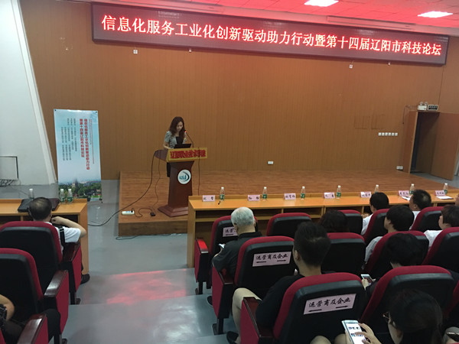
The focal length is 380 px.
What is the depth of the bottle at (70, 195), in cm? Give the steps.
Edges: (69, 188), (69, 202)
Real size ≈ 18.0 cm
Apparent size = 202 - 188 = 14 px
Distance from the camera = focal length · real size / apparent size = 380 · 18.0 / 14 = 488.6 cm
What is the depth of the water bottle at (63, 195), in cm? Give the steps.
Edges: (62, 188), (62, 202)
Real size ≈ 17.4 cm
Apparent size = 202 - 188 = 14 px
Distance from the camera = focal length · real size / apparent size = 380 · 17.4 / 14 = 472.3 cm
